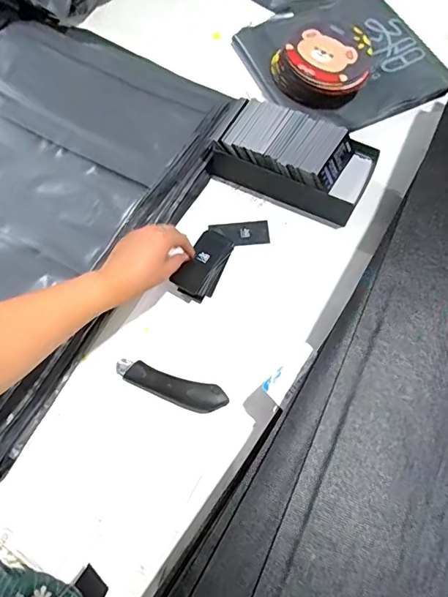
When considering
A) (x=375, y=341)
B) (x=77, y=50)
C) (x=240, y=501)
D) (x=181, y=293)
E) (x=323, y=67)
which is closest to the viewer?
(x=240, y=501)

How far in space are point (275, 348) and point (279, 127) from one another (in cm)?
31.1

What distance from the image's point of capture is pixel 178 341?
624 mm

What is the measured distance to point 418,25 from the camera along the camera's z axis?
2.689ft

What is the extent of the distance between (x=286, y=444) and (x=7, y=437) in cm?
33.2

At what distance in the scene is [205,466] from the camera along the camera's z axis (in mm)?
562

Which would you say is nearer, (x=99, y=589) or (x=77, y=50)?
(x=99, y=589)

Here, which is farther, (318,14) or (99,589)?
(318,14)

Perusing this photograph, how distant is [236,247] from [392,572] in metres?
0.422

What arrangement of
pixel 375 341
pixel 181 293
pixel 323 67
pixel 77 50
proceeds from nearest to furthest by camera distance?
1. pixel 375 341
2. pixel 181 293
3. pixel 323 67
4. pixel 77 50

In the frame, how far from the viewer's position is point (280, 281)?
2.142ft

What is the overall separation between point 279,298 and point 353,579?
34.3cm

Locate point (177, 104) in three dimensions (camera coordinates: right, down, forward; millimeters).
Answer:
(-72, -302, 720)

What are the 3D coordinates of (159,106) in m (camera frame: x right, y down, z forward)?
(-0.099, -0.298, 0.719)

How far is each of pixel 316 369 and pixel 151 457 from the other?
0.785 ft

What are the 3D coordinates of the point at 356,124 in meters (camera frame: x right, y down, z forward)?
(0.210, -0.277, 0.738)

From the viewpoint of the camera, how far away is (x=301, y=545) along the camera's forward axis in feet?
1.392

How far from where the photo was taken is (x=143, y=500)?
0.551 meters

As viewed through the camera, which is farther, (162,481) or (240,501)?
(162,481)

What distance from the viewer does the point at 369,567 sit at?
41.8 centimetres

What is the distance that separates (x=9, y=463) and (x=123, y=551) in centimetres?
17.1

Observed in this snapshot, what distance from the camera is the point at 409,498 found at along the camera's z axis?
1.432ft

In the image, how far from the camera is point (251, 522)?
17.01 inches
